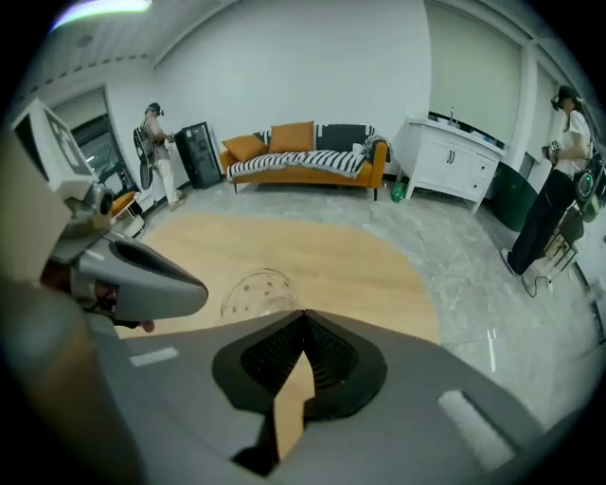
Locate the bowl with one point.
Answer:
[258,290]

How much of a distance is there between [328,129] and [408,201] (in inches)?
44.85

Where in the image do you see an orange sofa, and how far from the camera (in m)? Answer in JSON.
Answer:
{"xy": [300, 177], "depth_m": 1.241}

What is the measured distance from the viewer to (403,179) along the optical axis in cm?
143.1

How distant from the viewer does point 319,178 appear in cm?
119.6

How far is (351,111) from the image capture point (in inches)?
45.33

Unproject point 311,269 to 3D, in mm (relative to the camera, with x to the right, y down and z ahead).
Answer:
(11, 57, 268)

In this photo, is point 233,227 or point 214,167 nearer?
point 233,227

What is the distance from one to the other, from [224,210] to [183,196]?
1.459 meters

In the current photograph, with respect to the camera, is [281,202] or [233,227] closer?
[233,227]

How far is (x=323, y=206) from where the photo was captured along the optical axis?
1.226m

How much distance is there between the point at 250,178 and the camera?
1.388 meters

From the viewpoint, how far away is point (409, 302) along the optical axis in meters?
0.197

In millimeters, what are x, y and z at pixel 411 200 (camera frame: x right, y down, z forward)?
(1067, -394, 1216)

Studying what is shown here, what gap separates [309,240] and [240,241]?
0.175m

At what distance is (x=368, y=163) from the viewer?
101.9 cm

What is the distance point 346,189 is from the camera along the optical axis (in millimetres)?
1428

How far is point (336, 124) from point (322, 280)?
169.9 cm

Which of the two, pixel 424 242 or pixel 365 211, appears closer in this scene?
pixel 424 242
